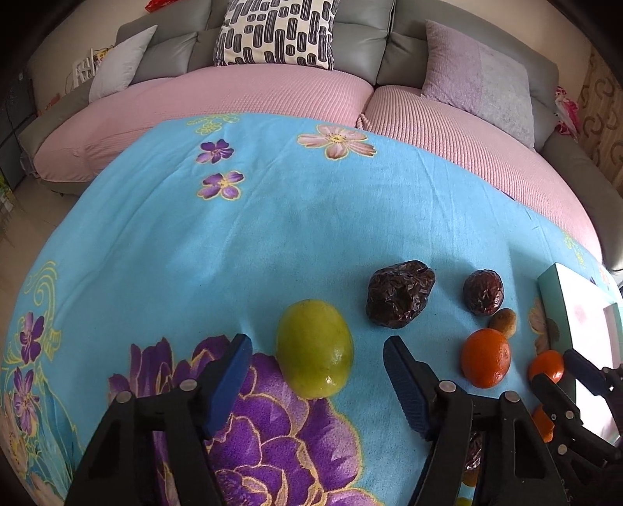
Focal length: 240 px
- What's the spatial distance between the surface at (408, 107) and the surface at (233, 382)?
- 53.5 centimetres
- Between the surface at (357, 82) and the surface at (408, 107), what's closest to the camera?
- the surface at (408, 107)
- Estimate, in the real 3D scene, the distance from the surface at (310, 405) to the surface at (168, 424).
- 7.5 centimetres
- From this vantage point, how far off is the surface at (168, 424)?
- 5.2 centimetres
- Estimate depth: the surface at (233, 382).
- 8.5 centimetres
